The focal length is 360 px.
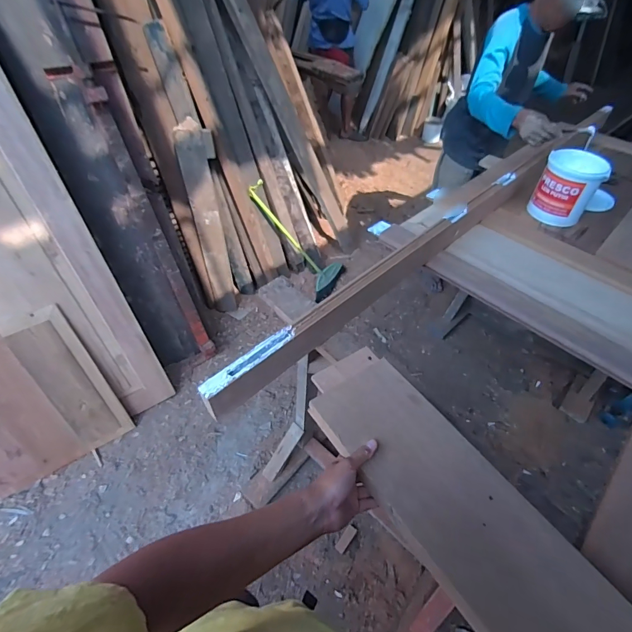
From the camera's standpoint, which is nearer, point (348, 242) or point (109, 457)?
point (109, 457)

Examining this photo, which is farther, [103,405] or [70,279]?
[103,405]

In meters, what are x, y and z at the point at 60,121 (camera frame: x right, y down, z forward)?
(-0.813, -0.624, 1.190)

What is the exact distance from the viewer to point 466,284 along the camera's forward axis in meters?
1.032

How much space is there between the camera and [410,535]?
530 mm

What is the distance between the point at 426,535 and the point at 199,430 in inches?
49.55

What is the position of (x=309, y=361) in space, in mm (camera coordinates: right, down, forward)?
(-15, 125, 1016)

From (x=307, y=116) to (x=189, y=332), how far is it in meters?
1.487

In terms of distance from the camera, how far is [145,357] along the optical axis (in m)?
1.554

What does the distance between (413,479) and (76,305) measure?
129.7cm

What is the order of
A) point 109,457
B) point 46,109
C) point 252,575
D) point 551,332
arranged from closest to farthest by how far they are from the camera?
point 252,575, point 551,332, point 46,109, point 109,457

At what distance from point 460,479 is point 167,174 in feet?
5.142

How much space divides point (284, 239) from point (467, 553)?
1.727 metres

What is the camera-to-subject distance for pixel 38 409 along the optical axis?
137.5cm

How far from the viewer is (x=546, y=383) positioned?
1752 millimetres

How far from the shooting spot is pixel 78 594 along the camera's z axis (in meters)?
0.300

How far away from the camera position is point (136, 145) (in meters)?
1.305

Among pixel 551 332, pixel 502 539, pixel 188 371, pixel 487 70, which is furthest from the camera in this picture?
pixel 188 371

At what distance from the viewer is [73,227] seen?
3.987 ft

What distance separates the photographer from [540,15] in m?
1.287

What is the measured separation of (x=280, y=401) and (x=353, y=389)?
1.076 meters

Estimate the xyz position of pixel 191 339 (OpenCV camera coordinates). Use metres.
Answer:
(-0.589, 0.112, 1.757)

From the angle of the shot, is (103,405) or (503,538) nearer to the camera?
(503,538)
